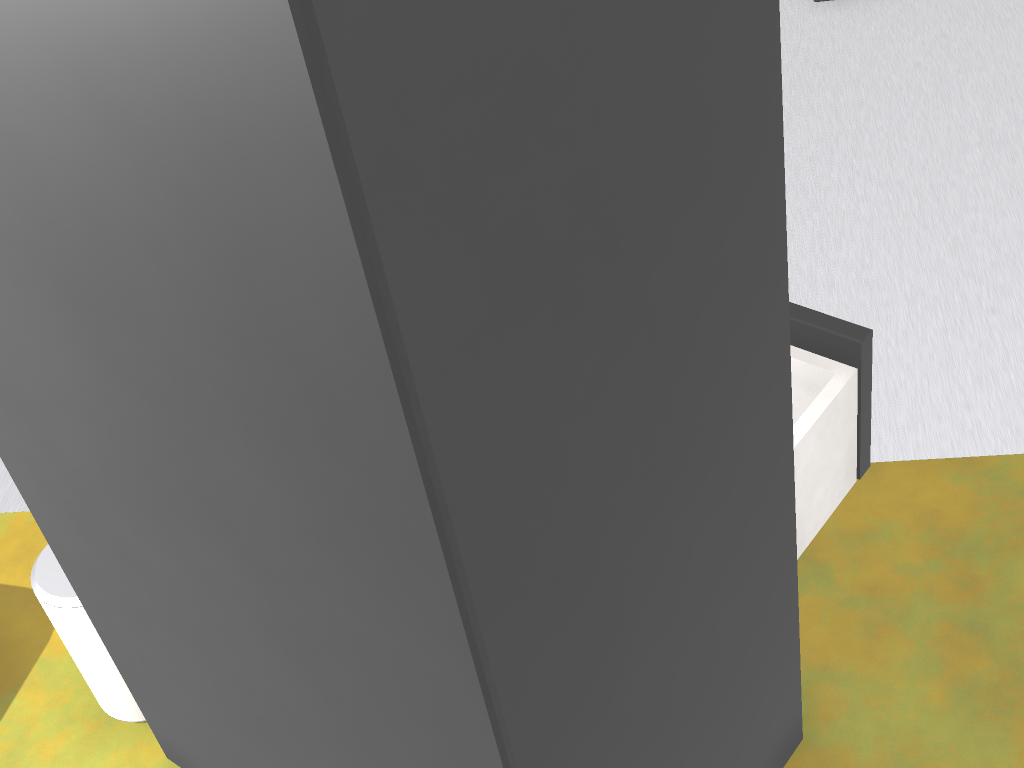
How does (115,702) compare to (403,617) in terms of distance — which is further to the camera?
(115,702)

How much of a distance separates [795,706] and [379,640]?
332 mm

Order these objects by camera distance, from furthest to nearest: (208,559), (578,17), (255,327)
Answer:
(208,559), (255,327), (578,17)

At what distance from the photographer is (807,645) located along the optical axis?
88.2cm

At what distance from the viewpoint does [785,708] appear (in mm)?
792

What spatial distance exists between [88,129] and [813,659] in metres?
0.58

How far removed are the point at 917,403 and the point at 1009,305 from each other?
0.823ft

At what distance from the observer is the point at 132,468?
0.61m

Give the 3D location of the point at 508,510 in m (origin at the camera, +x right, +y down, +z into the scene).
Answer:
(-0.001, 0.042, 0.491)

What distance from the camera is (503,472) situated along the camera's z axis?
1.575ft

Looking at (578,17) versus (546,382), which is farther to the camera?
(546,382)

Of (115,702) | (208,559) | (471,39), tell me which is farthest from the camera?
(115,702)

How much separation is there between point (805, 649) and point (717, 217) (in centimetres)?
41.7

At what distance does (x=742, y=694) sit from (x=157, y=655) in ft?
0.99

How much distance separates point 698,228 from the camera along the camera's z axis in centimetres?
53.2

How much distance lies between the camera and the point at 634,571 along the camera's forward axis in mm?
584

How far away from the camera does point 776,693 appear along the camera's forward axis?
772mm

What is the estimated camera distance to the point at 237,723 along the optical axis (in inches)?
29.48

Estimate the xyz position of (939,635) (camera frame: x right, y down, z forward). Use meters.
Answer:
(0.254, 0.149, 0.873)

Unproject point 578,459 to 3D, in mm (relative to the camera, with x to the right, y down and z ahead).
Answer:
(23, 27, 517)

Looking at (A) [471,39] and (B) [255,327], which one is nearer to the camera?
(A) [471,39]

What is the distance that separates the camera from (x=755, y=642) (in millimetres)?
721

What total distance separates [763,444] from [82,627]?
426 mm
